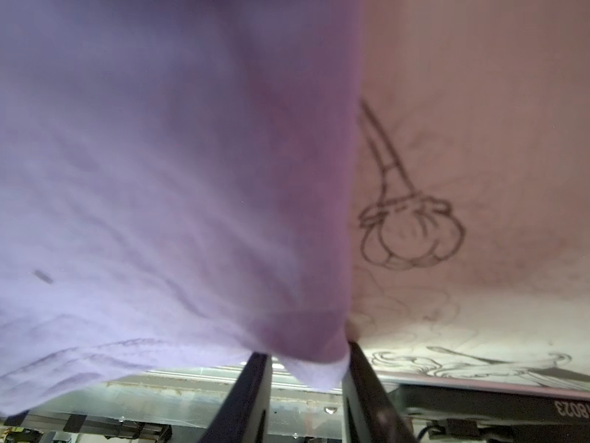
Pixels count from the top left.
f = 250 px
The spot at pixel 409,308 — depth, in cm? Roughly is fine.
7 cm
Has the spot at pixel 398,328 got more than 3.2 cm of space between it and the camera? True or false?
True
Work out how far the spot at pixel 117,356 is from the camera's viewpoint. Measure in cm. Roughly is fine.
10 cm
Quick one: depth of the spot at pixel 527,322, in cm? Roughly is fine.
7 cm
